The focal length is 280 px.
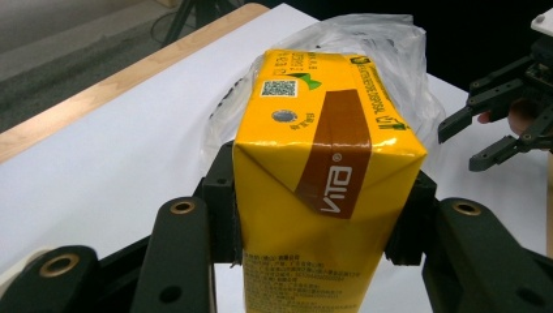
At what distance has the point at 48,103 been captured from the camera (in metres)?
1.12

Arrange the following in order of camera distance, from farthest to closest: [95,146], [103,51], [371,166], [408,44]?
[103,51], [408,44], [95,146], [371,166]

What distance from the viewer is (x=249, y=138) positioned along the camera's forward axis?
0.06m

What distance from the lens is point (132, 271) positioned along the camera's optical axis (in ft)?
0.22

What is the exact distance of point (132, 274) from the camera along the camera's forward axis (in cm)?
6.7

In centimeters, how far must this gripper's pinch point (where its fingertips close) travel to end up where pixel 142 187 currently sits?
22.1

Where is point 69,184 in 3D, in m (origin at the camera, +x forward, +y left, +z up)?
(0.268, 0.197, -0.027)

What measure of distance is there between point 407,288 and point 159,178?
0.864ft

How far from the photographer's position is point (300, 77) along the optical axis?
0.279 ft

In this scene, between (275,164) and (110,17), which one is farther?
(110,17)

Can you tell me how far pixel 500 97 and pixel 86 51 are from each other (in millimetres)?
1606

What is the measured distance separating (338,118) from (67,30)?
180.5 cm

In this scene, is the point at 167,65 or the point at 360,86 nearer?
the point at 360,86

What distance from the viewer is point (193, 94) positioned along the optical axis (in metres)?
0.36

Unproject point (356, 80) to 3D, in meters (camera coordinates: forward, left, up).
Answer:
(0.085, -0.024, 0.023)

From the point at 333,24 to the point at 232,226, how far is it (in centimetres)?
38.0

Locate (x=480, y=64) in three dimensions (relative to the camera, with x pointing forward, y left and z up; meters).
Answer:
(0.559, -0.407, 0.184)

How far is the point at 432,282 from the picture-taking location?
73 mm

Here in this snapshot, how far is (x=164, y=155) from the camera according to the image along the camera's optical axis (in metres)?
0.30

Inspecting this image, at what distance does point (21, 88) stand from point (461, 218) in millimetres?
1551

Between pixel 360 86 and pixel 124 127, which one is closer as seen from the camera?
pixel 360 86

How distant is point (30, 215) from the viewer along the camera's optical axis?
246mm

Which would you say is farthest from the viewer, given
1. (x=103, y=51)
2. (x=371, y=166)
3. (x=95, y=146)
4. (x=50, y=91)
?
(x=103, y=51)

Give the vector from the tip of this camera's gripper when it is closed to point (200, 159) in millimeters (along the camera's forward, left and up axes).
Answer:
(193, 92, -1)

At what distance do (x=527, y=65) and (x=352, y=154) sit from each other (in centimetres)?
33.2

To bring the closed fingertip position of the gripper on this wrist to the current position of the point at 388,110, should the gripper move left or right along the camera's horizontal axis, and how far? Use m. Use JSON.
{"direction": "right", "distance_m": 0.019}

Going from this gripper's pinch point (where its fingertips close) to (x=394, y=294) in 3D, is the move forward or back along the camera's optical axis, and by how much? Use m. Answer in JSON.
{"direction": "forward", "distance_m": 0.147}
